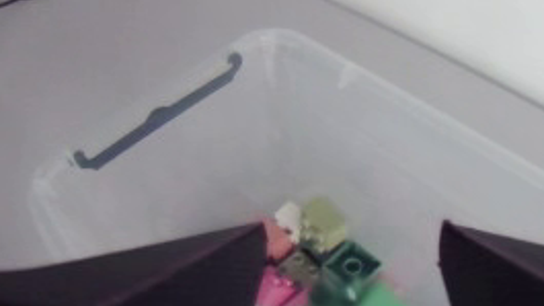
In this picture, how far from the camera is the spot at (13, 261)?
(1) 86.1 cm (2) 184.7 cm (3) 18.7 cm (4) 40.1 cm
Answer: (4) 40.1 cm
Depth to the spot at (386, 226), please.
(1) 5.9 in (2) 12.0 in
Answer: (2) 12.0 in
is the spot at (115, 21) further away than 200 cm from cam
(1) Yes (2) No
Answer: (2) No
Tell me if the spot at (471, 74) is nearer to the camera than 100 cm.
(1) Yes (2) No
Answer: (1) Yes
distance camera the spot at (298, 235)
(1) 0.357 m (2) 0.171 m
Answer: (1) 0.357 m
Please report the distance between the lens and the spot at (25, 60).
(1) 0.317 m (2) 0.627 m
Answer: (2) 0.627 m
